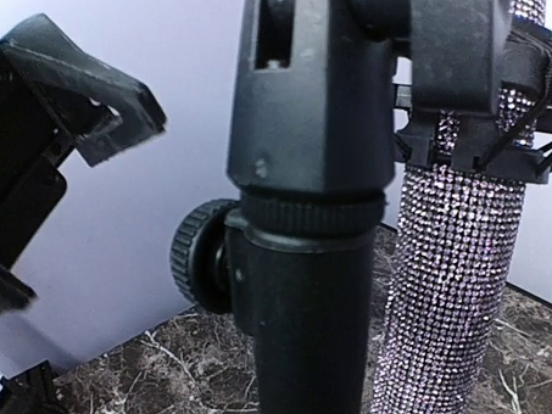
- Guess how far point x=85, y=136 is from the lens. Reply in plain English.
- Measured from the camera, point x=85, y=136 is 13.7 centimetres away.
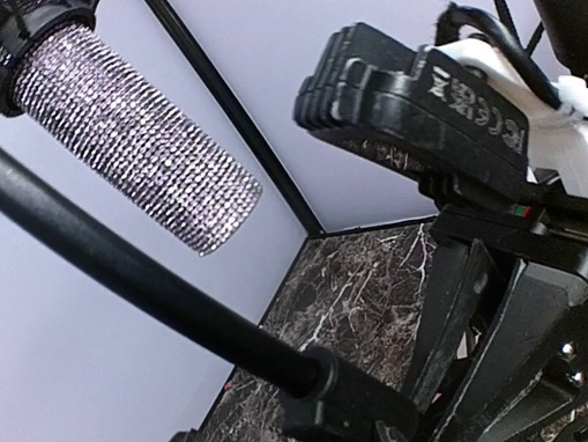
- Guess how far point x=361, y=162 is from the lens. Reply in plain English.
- Measured from the camera, point x=361, y=162 is 84.9 centimetres away.
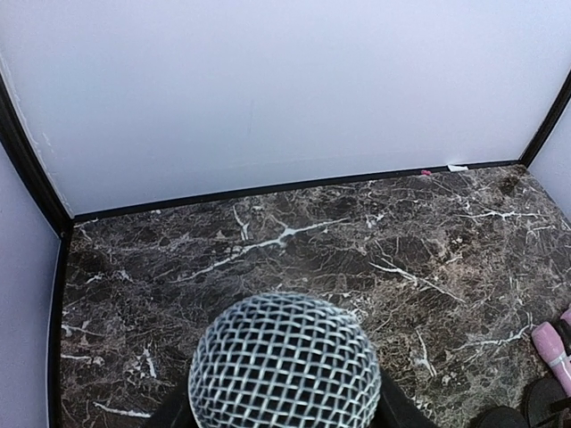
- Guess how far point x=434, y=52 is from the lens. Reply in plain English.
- Measured from the camera, point x=434, y=52 is 41.1 centimetres away.
